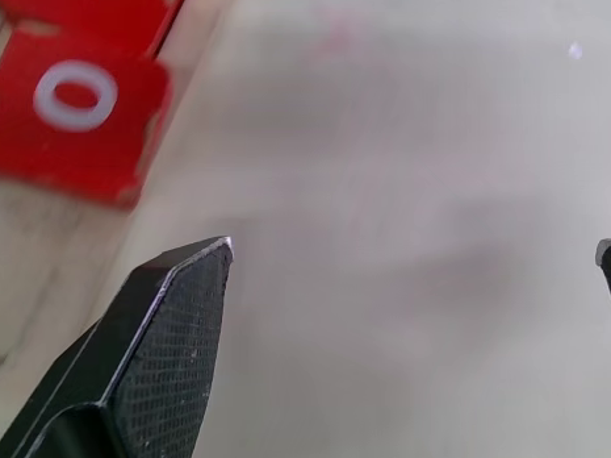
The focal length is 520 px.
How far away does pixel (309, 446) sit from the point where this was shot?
4.1 in
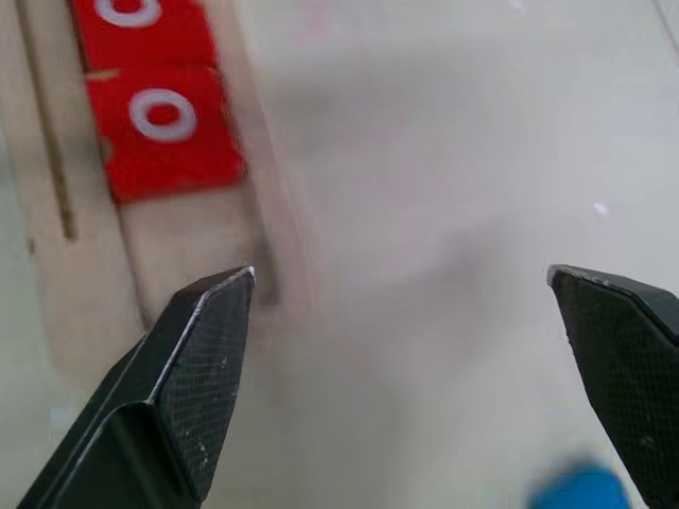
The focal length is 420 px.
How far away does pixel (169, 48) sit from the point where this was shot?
4.2 in
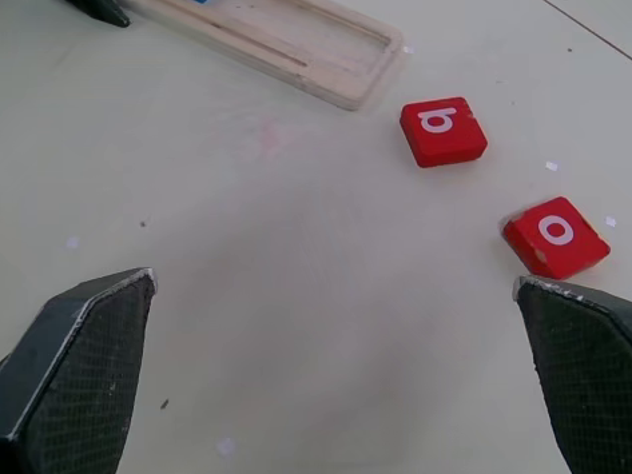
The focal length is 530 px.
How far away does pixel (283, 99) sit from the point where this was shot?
9.9 in
